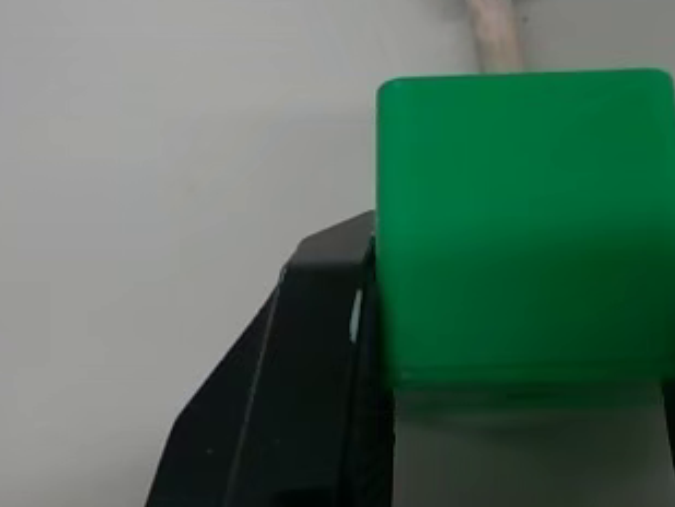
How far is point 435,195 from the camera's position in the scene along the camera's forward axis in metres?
0.075

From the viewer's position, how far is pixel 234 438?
6.5 centimetres

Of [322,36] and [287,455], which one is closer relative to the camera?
[287,455]

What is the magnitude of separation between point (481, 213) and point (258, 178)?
0.041 m

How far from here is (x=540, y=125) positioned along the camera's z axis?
0.075 m

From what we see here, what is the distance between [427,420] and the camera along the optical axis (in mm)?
92

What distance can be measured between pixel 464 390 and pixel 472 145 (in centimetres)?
2.1

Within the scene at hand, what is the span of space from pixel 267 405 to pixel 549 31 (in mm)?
65

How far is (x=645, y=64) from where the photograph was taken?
0.337 feet

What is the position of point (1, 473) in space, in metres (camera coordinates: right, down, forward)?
(-0.038, 0.024, 0.104)

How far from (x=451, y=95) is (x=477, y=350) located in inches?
0.93

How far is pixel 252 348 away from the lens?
0.229ft

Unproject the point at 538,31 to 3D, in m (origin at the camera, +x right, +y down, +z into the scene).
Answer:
(0.026, -0.029, 0.106)

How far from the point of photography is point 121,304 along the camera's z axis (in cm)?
10.6

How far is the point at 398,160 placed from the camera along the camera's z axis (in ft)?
0.251

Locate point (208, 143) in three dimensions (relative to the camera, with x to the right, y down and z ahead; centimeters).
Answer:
(-1.6, -1.4, 11.0)

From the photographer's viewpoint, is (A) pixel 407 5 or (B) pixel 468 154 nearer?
(B) pixel 468 154

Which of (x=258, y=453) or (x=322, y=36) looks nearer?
(x=258, y=453)

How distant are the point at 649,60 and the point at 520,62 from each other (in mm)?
22

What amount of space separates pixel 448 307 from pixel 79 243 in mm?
55

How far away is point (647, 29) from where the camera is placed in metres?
0.104
